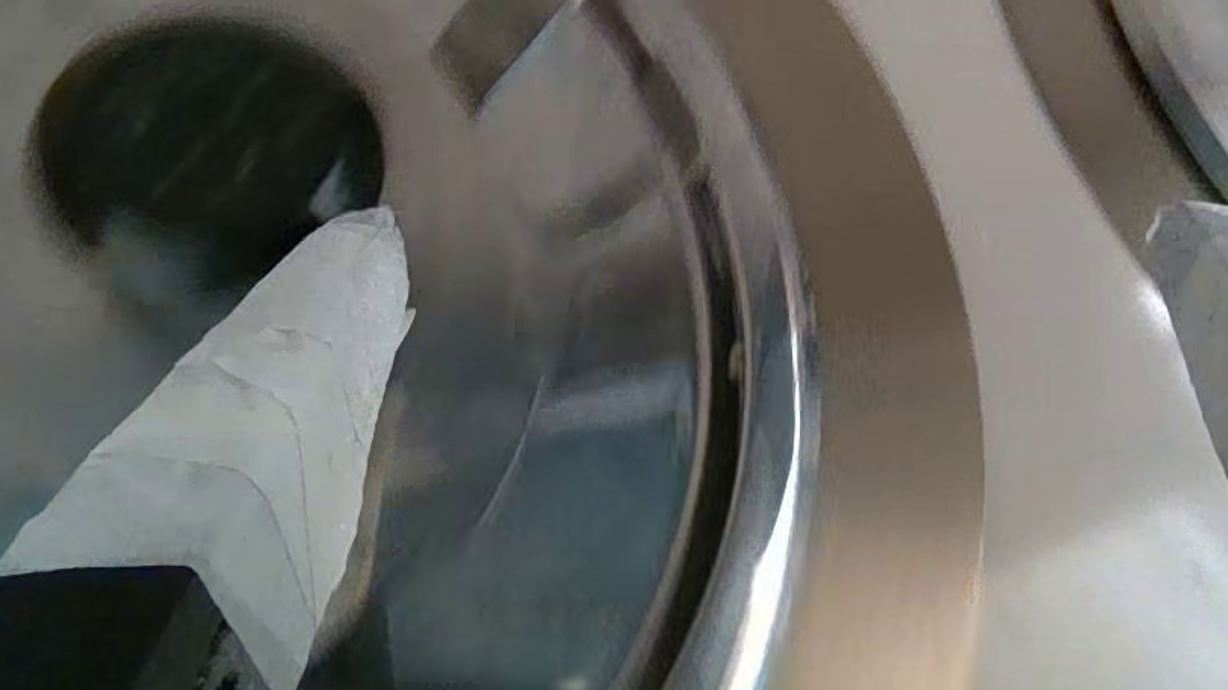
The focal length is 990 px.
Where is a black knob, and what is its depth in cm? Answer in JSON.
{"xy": [195, 128], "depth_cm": 15.3}
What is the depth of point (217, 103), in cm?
15.6
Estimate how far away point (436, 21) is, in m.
0.193
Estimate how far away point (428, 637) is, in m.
0.148
